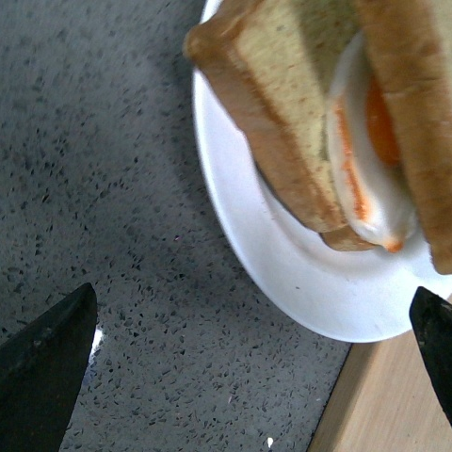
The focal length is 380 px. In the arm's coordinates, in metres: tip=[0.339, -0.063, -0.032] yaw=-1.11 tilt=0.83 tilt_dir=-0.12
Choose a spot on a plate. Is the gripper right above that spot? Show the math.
Plate: at (351, 297)
Where the gripper would land: (161, 292)
Gap right in the image ≈ 0.087 m
Gap up in the image ≈ -0.001 m
Image right, in the arm's axes = (cos(yaw), sin(yaw)) = (cos(-1.11), sin(-1.11)) = (0.445, -0.896)
Image up, in the arm's axes = (-sin(yaw), cos(yaw)) = (0.896, 0.445)
Move = gap right * image right + gap up * image up = 0.087 * (0.445, -0.896) + (-0.001) * (0.896, 0.445) = (0.038, -0.078) m
Target = tip + move = (0.339, -0.063) + (0.038, -0.078) = (0.377, -0.141) m
Length of the move = sqrt(0.038^2 + (-0.078)^2) = 0.087 m
Lined up (within 0.02 m)? 0.087 >= 0.02, so no
